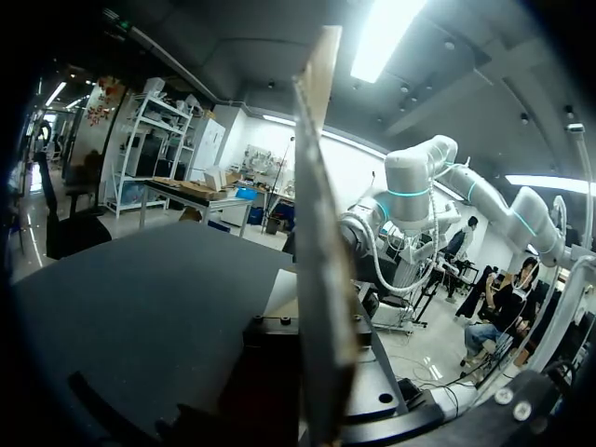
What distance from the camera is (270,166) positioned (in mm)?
4474

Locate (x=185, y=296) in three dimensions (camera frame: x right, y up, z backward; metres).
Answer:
(-0.227, -0.124, -0.303)

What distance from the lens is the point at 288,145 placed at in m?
4.433

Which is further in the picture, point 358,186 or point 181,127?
point 358,186

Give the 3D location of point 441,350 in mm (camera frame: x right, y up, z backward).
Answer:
(1418, -1261, -1400)

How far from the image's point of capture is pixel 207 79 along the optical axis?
2662 mm

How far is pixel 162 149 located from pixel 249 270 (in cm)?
332.5

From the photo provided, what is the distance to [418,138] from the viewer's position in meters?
3.913

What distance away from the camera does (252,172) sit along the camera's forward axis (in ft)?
14.570

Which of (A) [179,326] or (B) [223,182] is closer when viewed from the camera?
(A) [179,326]

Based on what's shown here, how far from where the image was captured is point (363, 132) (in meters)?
4.164

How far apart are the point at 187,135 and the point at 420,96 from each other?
13.409 ft

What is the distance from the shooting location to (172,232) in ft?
1.767

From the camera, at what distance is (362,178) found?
453.7 centimetres

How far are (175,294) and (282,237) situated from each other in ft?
11.514

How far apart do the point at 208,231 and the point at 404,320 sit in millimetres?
1819

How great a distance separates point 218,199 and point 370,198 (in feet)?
4.092

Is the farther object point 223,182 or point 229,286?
point 223,182

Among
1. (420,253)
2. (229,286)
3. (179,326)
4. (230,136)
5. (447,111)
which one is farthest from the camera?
(230,136)

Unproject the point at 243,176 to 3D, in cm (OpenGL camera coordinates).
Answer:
(-152.2, 130.5, -443.8)

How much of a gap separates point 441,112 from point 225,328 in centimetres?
405.3

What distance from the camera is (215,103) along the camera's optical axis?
3597 mm

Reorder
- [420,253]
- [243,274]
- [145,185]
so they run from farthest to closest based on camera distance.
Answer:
[420,253] → [145,185] → [243,274]
